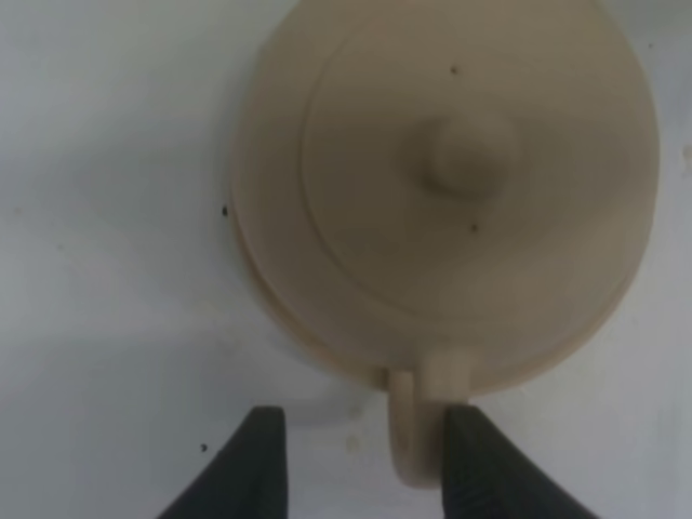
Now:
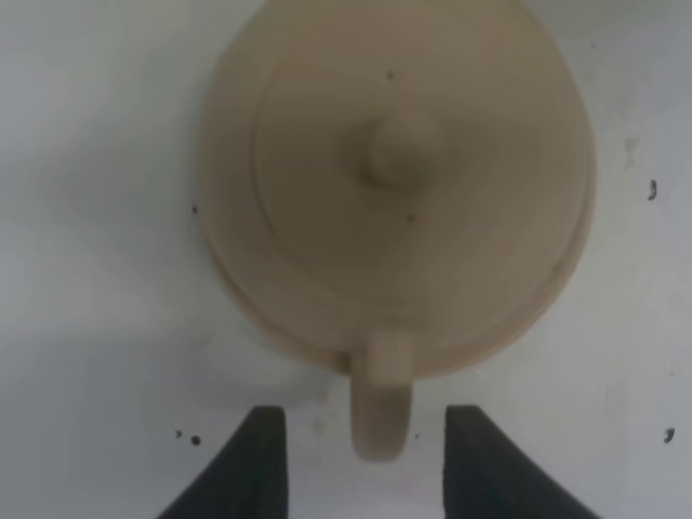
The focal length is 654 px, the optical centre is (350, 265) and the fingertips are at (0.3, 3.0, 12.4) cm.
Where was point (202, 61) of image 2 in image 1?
[233, 56]
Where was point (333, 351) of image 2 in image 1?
[374, 367]
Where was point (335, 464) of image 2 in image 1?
[368, 483]
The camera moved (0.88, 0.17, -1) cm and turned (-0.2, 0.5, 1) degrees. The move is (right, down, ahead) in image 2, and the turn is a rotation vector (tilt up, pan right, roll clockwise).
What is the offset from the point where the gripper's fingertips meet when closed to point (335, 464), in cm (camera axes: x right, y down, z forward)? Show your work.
Same point in image 1: (368, 483)
Lens distortion: small
Without the rotation = (368, 483) rotated by (0.2, -0.5, -1) degrees = (366, 480)
Shift in x = 366 - 335 = 31 px
Pixels from centre = 366 - 350 = 16 px
Depth = (focal length * move right - pixels from centre * move ahead) / shift = (654 * 0.88 - 16 * (-1)) / 31 = (575.52 - (-16)) / 31 = 591.52 / 31 = 19.1 cm
Right of the camera = (x - centre x) * depth / focal length = (335 - 350) * 19.1 / 654 = -0.4 cm
Down from the camera = (y - centre y) * depth / focal length = (464 - 265) * 19.1 / 654 = 5.8 cm
From the fingertips = (right, down, depth) - fingertips = (-0.4, 5.8, 19.1) - (0.3, 3.0, 12.4) = (-0.7, 2.8, 6.7) cm
Would the fingertips close on that exact spot? no
